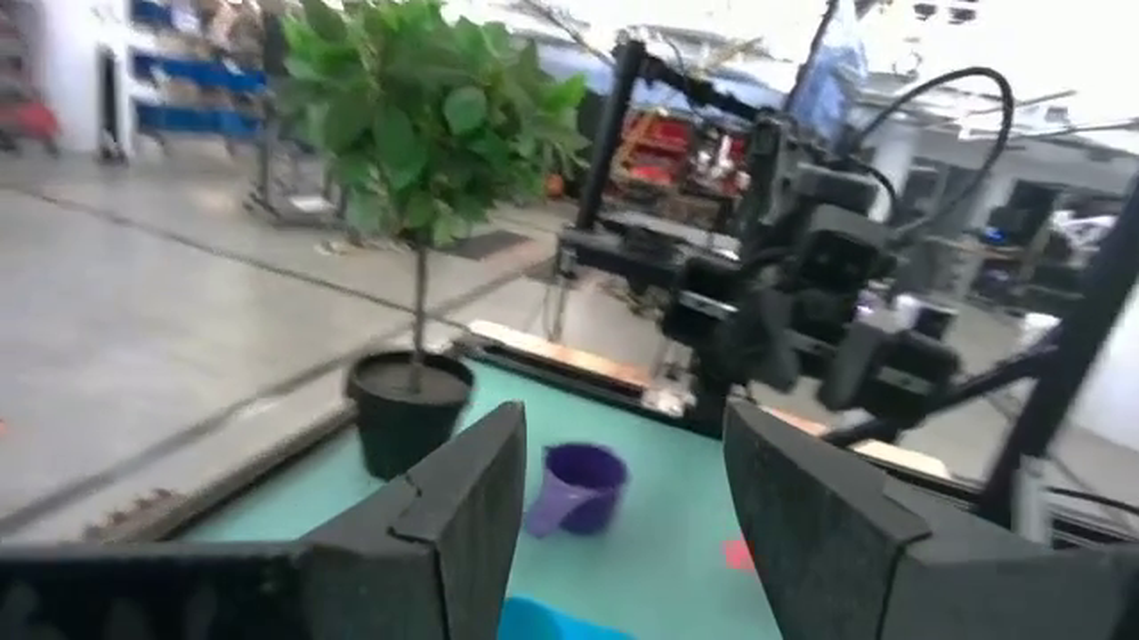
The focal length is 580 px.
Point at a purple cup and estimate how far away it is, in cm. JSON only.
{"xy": [588, 472], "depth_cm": 57.8}
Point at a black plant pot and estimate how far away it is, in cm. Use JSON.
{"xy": [404, 420], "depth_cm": 51.1}
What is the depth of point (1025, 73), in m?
4.170
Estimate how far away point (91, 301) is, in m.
2.693
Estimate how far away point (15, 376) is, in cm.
203.3
